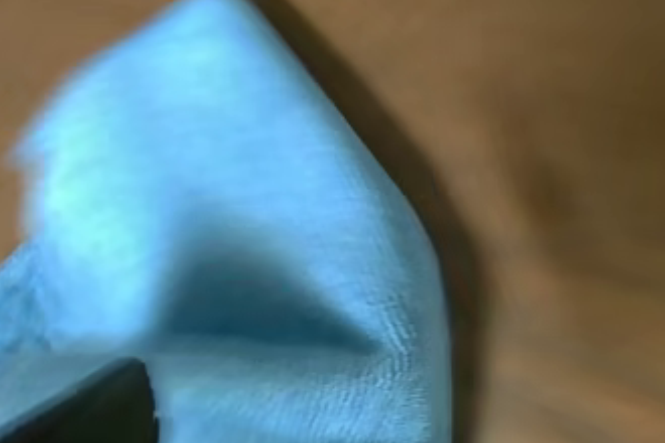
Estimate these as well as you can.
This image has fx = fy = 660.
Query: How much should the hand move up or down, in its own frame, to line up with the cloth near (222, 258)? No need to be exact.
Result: You'd move 3 cm down.
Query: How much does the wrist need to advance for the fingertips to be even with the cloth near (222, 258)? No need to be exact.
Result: 9 cm from the fingertips.
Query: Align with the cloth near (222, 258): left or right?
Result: Looks like left.
